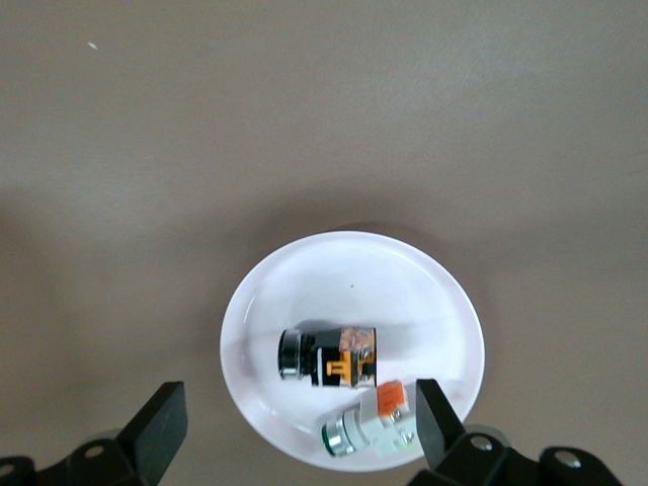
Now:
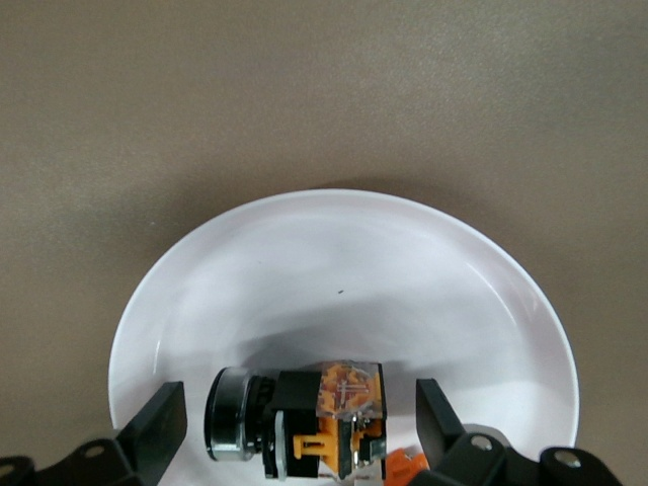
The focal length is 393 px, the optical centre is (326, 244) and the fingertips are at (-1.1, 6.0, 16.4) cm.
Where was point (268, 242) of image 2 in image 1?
[311, 258]
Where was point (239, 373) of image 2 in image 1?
[294, 332]
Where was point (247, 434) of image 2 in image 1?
[301, 364]
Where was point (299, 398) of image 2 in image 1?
[329, 342]
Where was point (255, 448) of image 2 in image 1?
[305, 371]
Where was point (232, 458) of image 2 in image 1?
[293, 378]
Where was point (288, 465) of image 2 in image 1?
[323, 379]
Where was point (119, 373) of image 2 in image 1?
[226, 333]
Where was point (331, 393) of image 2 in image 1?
[347, 341]
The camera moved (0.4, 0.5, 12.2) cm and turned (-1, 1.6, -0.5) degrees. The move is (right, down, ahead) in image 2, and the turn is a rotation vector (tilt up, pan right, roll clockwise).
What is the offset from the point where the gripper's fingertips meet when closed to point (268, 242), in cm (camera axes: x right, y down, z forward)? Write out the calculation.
In image 1: (311, 258)
Lens distortion: small
With the camera's turn undone = (311, 258) rotated by (1, -1.6, 0.5) degrees = (300, 251)
Shift in x = 300 - 268 = 32 px
Pixels from centre = 300 - 326 = -26 px
Depth = (focal length × move right - pixels from centre × move ahead) / shift = (393 × 0.4 - (-26) × 12.2) / 32 = (157.2 - (-317.2)) / 32 = 474.4 / 32 = 14.8 cm
Right of the camera = (x - centre x) × depth / focal length = (268 - 326) × 14.8 / 393 = -2.2 cm
Down from the camera = (y - centre y) × depth / focal length = (242 - 244) × 14.8 / 393 = -0.1 cm
Offset = (right, down, depth) - fingertips = (-2.2, -0.1, 14.8) - (-1.1, 6.0, 16.4) = (-1.1, -6.1, -1.6) cm
Is that point where the fingertips would close? no
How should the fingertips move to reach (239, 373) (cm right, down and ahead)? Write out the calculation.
In image 1: (294, 332)
Lens distortion: small
With the camera's turn undone = (294, 332) rotated by (1, -1.6, 0.5) degrees = (282, 325)
Shift in y = 325 - 373 = -48 px
Pixels from centre = 325 - 244 = 81 px
Depth = (focal length × move down - pixels from centre × move ahead) / shift = (393 × 0.5 - 81 × 12.2) / (-48) = (196.5 - 988.2) / (-48) = -791.7 / (-48) = 16.5 cm
Right of the camera = (x - centre x) × depth / focal length = (239 - 326) × 16.5 / 393 = -3.7 cm
Down from the camera = (y - centre y) × depth / focal length = (373 - 244) × 16.5 / 393 = 5.4 cm
Offset = (right, down, depth) - fingertips = (-3.7, 5.4, 16.5) - (-1.1, 6.0, 16.4) = (-2.6, -0.6, 0.1) cm
Is that point where the fingertips would close? maybe
